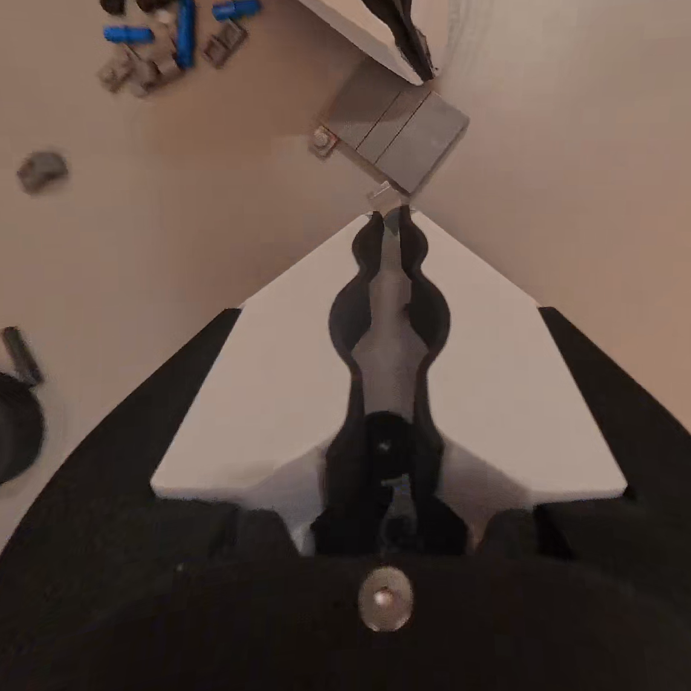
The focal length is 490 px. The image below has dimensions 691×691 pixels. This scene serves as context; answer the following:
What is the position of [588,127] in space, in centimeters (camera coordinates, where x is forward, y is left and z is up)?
(14.7, -8.3, 7.4)

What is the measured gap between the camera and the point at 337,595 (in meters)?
0.055

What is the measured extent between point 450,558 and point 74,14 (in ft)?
0.708

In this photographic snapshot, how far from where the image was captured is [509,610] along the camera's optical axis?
0.172 ft

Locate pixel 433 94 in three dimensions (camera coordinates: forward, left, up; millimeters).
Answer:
(150, -30, 86)

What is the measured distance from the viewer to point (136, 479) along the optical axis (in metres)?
0.071

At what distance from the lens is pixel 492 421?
0.242 ft

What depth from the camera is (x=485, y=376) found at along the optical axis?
80 mm

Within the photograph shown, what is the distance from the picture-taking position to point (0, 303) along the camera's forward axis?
19.7 centimetres

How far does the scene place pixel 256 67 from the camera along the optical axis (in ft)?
0.536

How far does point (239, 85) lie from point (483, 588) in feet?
0.560

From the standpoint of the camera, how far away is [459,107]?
15.3cm

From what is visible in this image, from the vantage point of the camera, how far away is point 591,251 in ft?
0.509

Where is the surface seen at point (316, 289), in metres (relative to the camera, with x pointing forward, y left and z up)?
(0.100, 0.005, 0.012)

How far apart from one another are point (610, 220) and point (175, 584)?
0.158m
